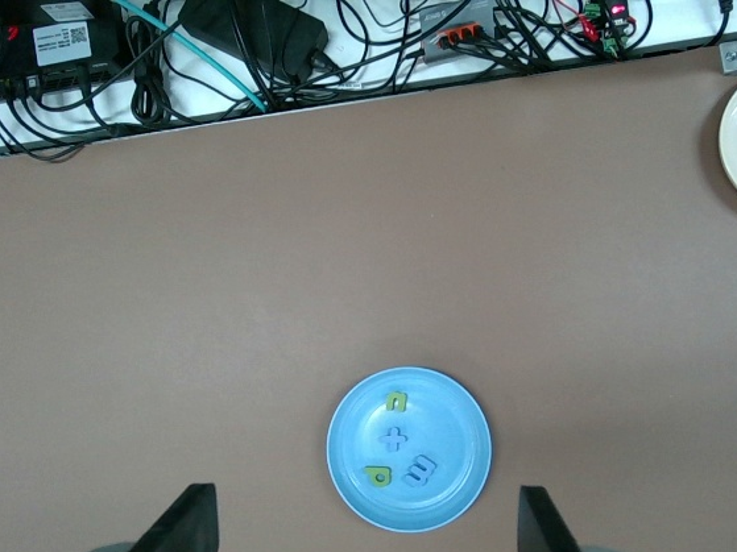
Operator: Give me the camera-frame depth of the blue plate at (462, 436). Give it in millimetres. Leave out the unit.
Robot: 636
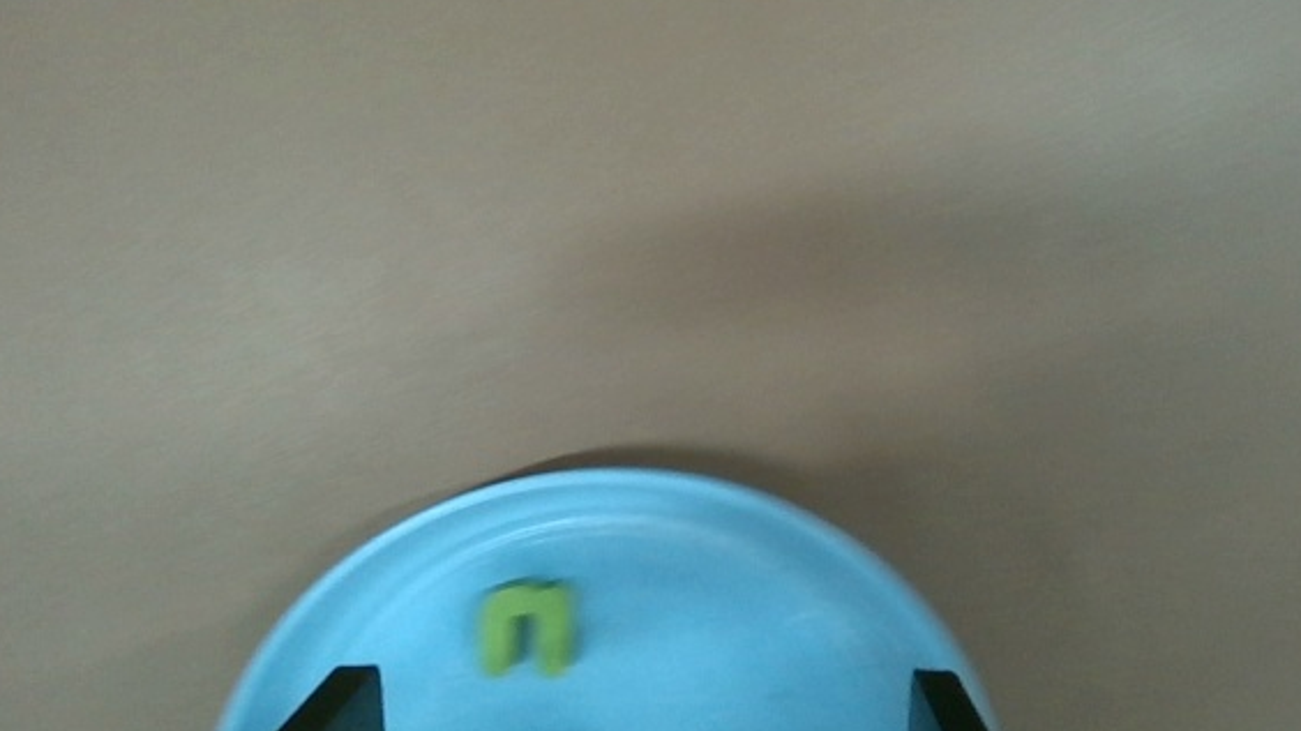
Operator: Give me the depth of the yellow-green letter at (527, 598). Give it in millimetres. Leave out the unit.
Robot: 229
